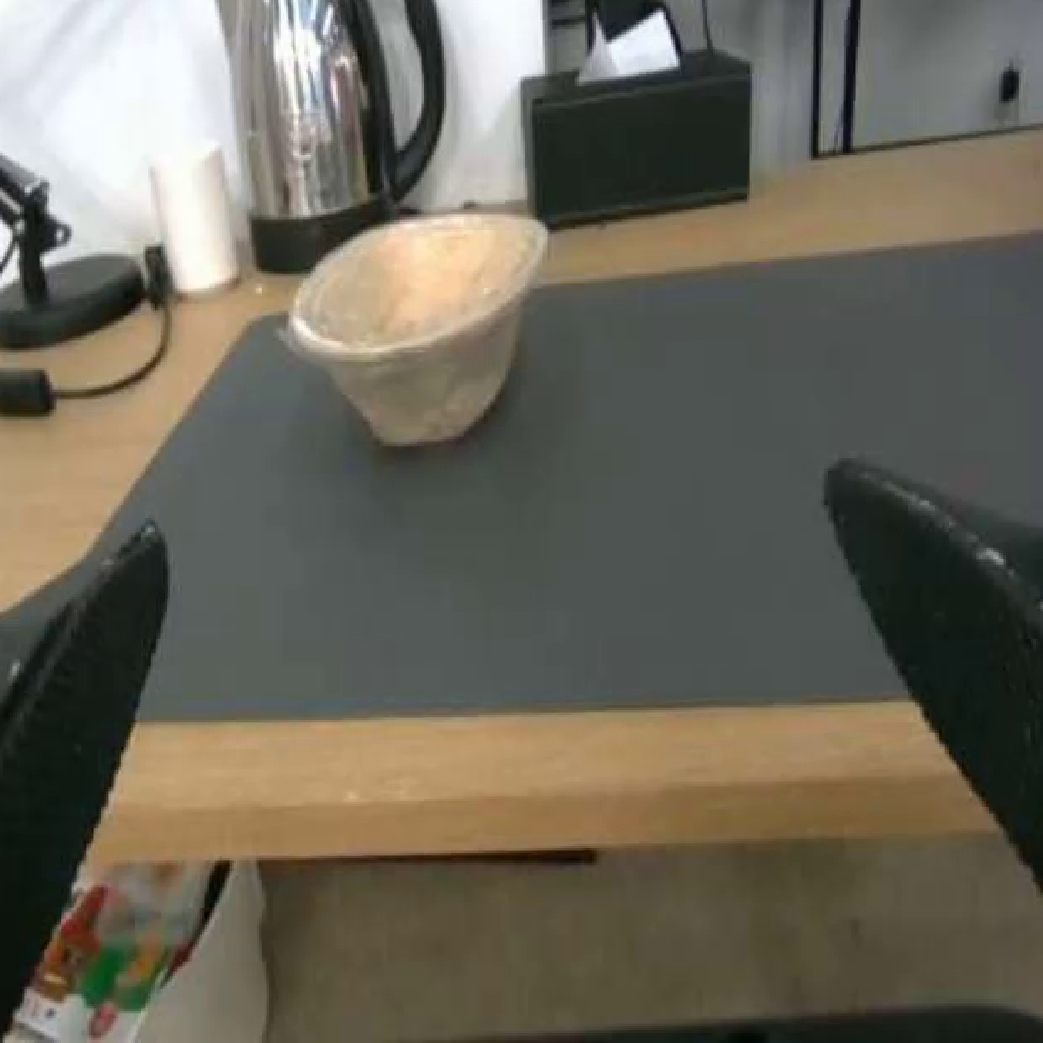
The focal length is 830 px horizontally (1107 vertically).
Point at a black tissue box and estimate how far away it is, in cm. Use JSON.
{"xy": [640, 145], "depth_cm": 75.7}
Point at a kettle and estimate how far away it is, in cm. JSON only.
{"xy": [332, 174], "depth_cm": 76.1}
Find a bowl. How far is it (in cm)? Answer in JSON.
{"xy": [392, 288], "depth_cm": 56.0}
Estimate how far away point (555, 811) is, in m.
0.266
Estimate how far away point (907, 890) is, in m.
1.146
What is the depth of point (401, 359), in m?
0.400
